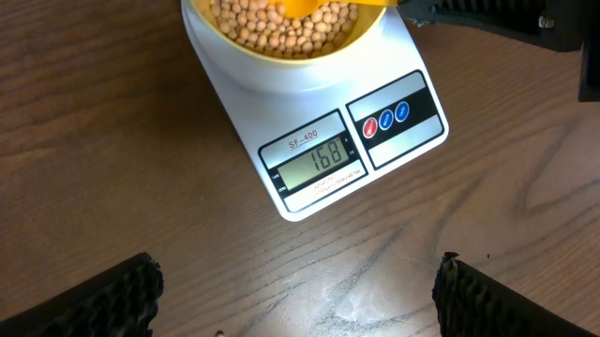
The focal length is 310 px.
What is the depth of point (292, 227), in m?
0.240
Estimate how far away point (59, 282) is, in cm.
21.6
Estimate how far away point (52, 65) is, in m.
0.220
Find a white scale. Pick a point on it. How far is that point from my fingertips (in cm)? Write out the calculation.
Where the fingertips would meet: at (299, 276), depth ≈ 9.5 cm
White scale: at (398, 51), depth ≈ 23.2 cm
Forward = object depth - fingertip depth = 23.2 - 9.5 = 13.7 cm
Right of the fingertips ≈ 7.4 cm
Down from the fingertips ≈ -12.4 cm
Distance = √(forward² + right² + down²) = √(13.7² + 7.4² + (-12.4)²) = 19.9 cm
